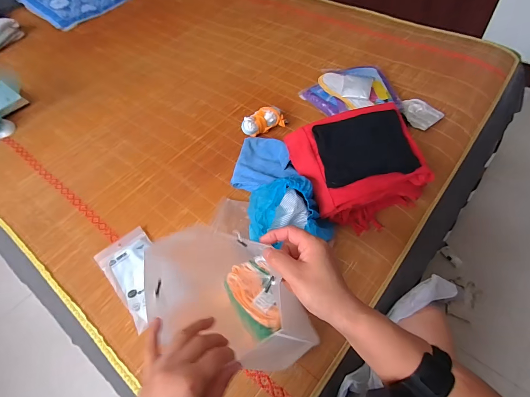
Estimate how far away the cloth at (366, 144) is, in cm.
66.3
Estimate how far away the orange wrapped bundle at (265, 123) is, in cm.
86.5
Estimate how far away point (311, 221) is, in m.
0.583
